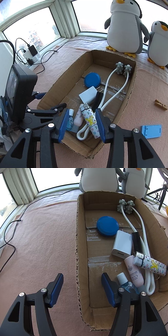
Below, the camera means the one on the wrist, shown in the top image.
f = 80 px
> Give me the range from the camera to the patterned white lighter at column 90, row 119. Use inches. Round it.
6 inches
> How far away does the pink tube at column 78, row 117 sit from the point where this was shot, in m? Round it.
0.17 metres
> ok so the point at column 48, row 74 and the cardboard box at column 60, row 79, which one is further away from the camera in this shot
The point at column 48, row 74
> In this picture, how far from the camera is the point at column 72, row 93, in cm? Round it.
24 centimetres
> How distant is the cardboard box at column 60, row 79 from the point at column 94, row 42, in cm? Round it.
35 centimetres
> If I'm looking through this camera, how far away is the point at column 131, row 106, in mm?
182 millimetres
